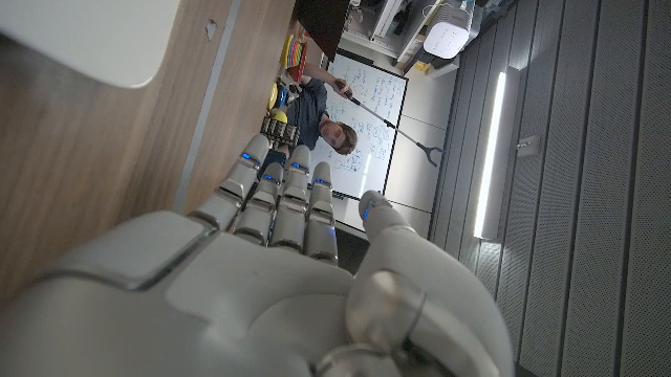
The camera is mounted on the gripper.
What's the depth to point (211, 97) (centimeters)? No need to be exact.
~24 centimeters

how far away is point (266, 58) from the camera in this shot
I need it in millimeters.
~398 millimeters

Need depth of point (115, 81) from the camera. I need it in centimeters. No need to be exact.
~10 centimeters

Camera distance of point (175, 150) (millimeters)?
~199 millimeters

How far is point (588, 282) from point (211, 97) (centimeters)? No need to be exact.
~169 centimeters

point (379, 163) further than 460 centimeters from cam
no

